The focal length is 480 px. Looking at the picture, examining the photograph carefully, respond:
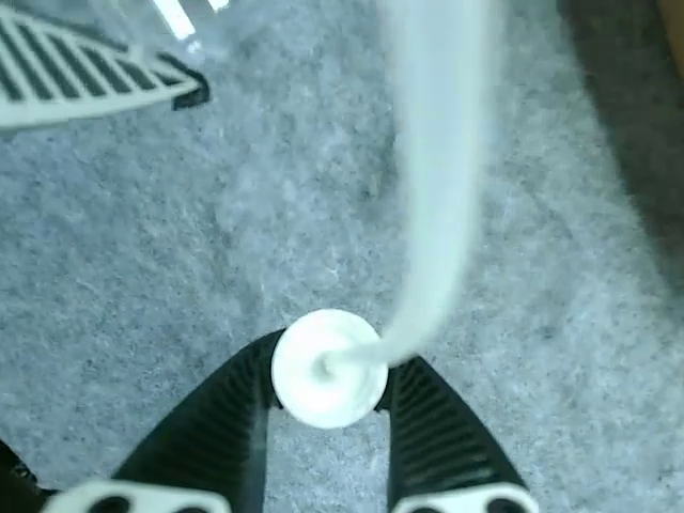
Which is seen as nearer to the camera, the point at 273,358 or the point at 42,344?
the point at 273,358

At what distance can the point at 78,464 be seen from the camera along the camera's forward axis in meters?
0.188

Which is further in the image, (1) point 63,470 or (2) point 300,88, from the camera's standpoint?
(1) point 63,470

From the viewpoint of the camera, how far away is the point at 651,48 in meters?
0.139

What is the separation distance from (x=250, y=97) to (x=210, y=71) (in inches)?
0.53

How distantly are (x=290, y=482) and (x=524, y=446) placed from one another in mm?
93

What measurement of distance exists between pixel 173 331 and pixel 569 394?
0.472ft

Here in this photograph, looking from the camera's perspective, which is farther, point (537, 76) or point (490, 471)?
point (537, 76)

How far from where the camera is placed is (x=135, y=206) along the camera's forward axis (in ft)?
0.504

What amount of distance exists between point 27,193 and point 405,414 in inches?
5.35

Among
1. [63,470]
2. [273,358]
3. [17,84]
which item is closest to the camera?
[17,84]

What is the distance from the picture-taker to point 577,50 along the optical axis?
0.455 feet

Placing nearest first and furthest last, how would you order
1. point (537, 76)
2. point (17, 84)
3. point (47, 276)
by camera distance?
point (17, 84) → point (537, 76) → point (47, 276)

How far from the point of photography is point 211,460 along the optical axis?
83 millimetres

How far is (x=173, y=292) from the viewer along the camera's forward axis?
6.43 inches

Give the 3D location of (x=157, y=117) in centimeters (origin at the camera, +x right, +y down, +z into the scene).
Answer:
(-5.9, -4.2, 14.5)

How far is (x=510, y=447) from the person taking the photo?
0.186m

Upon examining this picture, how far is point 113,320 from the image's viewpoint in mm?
167

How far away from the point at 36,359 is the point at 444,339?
145 millimetres

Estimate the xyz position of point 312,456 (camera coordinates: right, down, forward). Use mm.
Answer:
(-16, 78, 189)

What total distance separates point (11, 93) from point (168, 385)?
0.132m

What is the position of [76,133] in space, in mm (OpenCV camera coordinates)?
(-84, -37, 146)

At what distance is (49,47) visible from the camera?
0.069m
